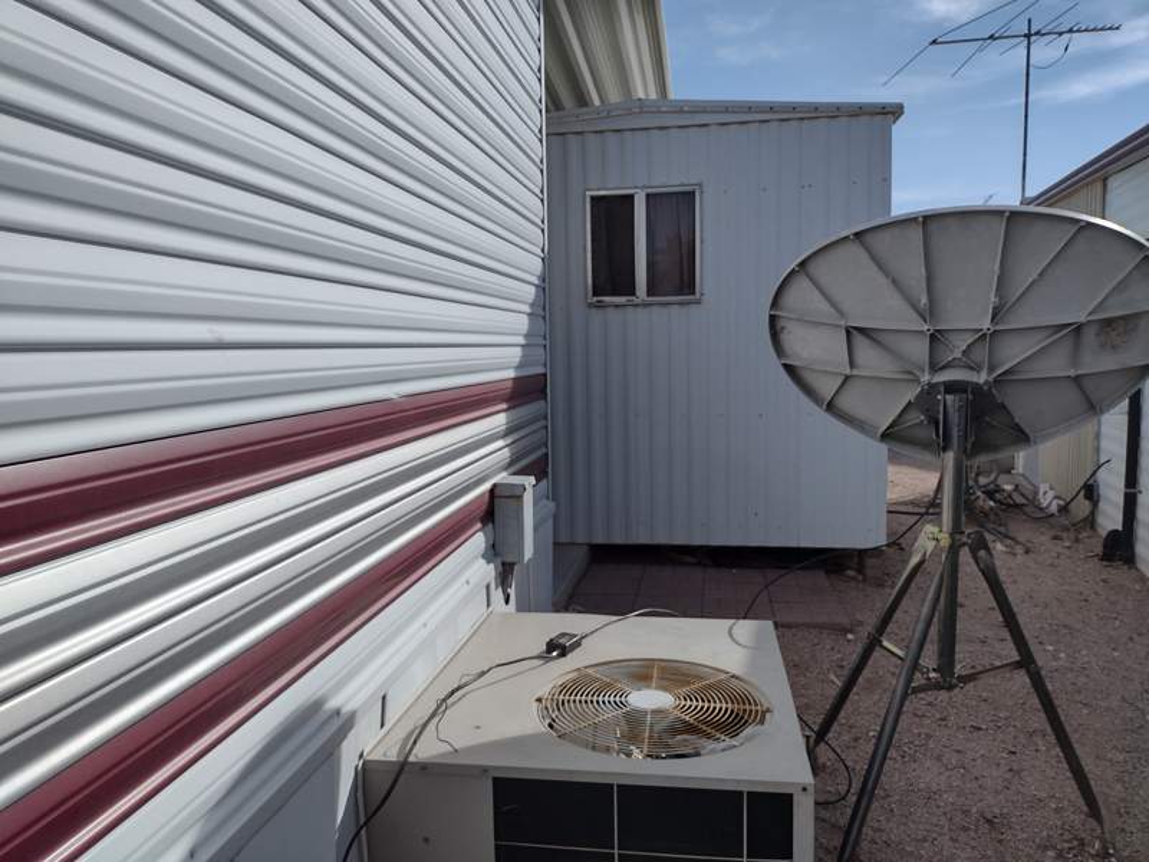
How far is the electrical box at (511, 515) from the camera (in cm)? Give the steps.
Edge pixels: (513, 475), (513, 564)
True size ~ 25.0 cm
Size in pixels = 564 - 475 = 89 px
Focal length ~ 900 px
Distance from the camera = focal length * true size / size in pixels = 900 * 25.0 / 89 = 252.8 cm
